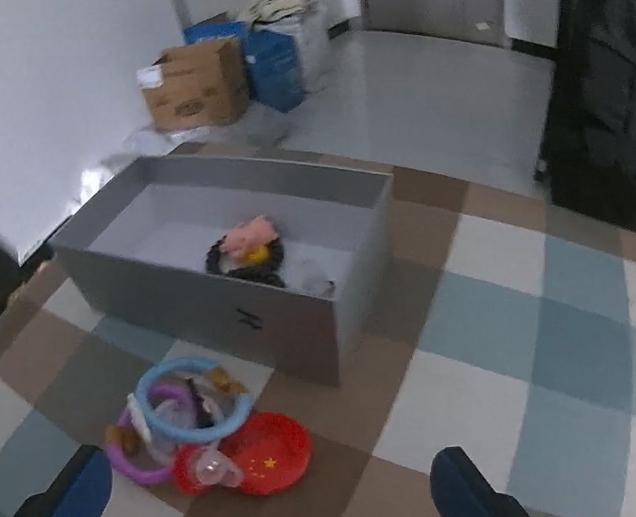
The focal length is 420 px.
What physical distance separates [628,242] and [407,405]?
0.724 ft

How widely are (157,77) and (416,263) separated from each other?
1062 millimetres

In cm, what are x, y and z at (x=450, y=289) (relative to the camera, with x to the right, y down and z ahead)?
(7.8, 1.6, 23.6)

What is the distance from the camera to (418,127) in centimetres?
127.8

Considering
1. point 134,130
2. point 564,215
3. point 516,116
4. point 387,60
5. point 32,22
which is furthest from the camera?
point 387,60

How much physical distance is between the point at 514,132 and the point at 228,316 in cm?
133.5

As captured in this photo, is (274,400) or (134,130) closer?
(274,400)

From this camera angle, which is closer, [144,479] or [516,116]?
[144,479]

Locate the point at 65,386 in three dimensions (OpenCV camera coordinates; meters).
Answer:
(-0.150, 0.072, 0.208)

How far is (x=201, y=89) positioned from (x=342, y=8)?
1.59 m

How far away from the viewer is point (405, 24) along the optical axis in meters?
2.17

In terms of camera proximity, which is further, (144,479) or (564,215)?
(564,215)

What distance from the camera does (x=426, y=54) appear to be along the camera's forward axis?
1.87 metres

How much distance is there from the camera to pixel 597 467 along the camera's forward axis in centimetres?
14.6

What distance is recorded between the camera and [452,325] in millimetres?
217

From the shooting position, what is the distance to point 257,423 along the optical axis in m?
0.18

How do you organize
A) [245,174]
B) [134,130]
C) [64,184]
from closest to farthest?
[245,174], [64,184], [134,130]

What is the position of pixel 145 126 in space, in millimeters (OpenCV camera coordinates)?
(-515, -425, 1175)

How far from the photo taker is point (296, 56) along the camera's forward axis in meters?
1.37

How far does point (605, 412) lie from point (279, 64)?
136.9 centimetres

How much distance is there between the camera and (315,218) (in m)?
0.26

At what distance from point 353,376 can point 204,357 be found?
0.08m

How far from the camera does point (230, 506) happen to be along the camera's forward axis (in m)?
0.15
